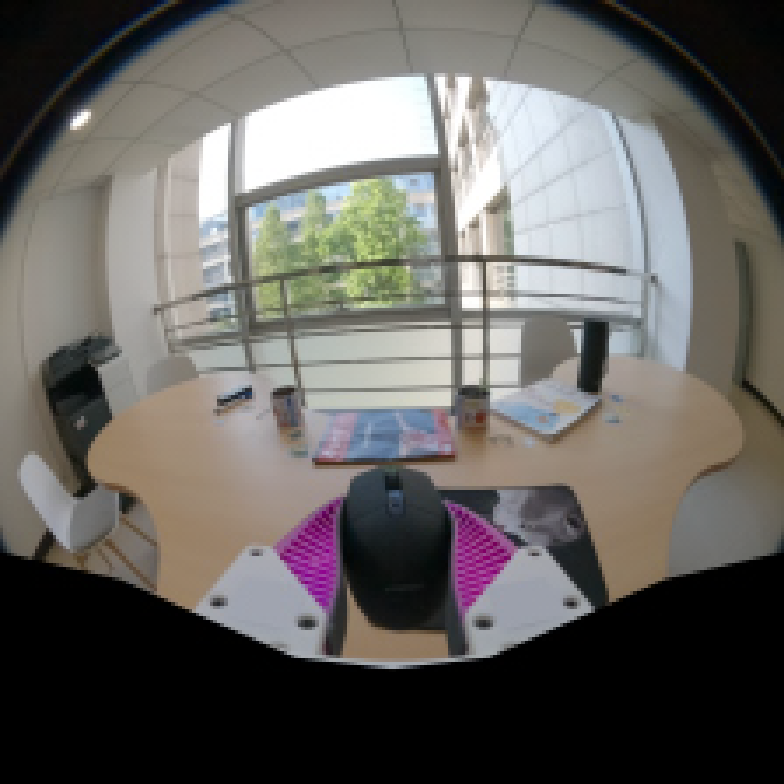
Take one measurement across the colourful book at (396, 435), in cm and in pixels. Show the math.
Real size ≈ 27.3 cm
Endpoints: (322, 438), (448, 433)
Size in the image = √((448 − 322)² + (438 − 433)²) = 126 px
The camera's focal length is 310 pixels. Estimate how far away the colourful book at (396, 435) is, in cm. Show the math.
Distance = focal length × real size ÷ size in the image = 310 × 27.3 ÷ 126 = 67.2 cm
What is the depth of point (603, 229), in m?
1.963
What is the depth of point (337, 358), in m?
2.098
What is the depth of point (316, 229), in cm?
182.7
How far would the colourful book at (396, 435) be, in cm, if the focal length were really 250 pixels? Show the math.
Distance = focal length × real size ÷ size in the image = 250 × 27.3 ÷ 126 = 54.2 cm
